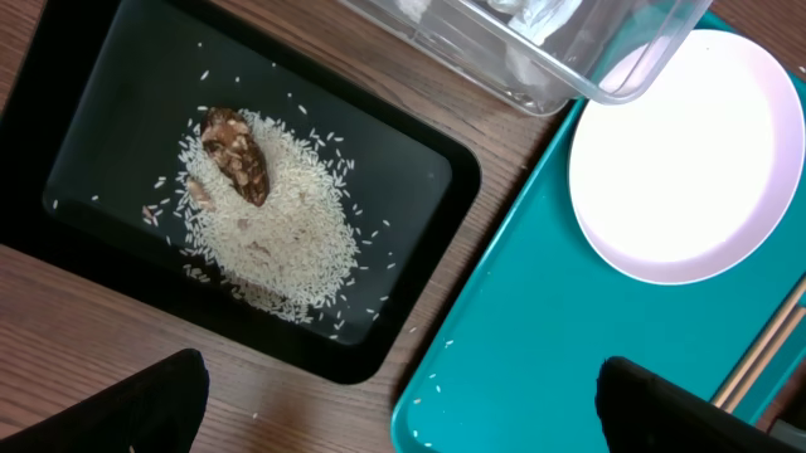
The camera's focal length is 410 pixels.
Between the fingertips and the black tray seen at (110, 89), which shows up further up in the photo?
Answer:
In the photo, the black tray seen at (110, 89) appears further up.
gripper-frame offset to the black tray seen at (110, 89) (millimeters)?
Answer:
It's 193 mm to the left, 36 mm up and 207 mm forward.
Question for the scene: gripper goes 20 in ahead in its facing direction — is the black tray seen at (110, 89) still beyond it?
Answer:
Nope
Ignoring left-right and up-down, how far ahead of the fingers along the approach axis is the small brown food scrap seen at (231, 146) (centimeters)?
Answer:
18.6 cm in the pointing direction.
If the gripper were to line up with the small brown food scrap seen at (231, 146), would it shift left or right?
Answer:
Confirmed: left.
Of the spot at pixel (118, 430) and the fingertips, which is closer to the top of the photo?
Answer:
The fingertips are nearer the top of the photo than the spot at pixel (118, 430).
